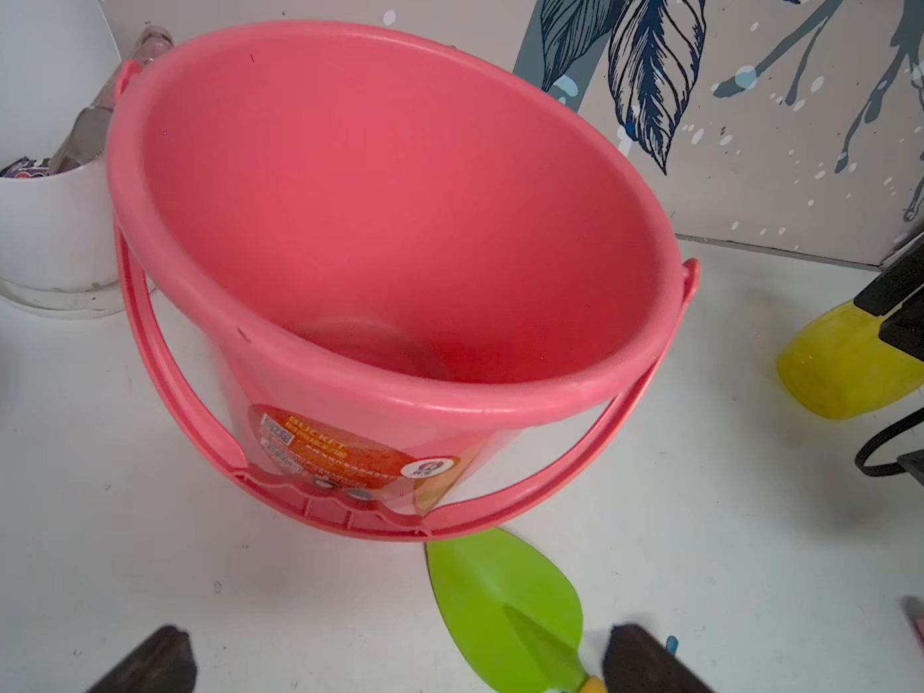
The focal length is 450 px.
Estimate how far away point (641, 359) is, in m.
0.136
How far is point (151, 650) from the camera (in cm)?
8.4
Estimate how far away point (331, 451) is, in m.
0.162
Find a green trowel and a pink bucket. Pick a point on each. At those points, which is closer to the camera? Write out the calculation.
Green trowel: at (510, 616), depth ≈ 26.3 cm
Pink bucket: at (394, 406), depth ≈ 11.0 cm
Compare the depths: 11.0 < 26.3
Closer to the camera: pink bucket
